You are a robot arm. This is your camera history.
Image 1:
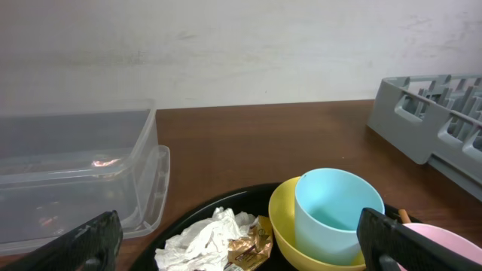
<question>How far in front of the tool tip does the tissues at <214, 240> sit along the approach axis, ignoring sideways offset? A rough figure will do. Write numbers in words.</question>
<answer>Four inches.</answer>
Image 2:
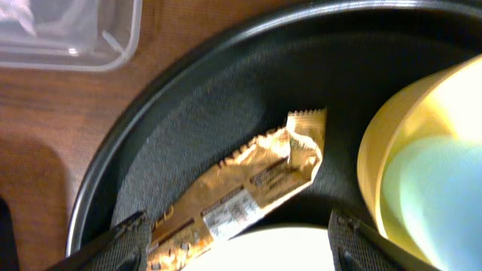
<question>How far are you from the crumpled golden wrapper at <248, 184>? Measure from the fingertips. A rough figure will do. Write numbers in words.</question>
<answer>Two inches.</answer>
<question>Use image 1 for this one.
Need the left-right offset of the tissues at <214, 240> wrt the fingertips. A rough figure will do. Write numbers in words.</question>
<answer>Left one inch.</answer>
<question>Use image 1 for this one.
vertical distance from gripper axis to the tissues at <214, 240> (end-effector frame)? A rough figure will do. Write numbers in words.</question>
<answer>Down five inches.</answer>
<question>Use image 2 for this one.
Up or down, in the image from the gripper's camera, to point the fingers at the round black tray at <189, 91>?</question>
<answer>Up.</answer>
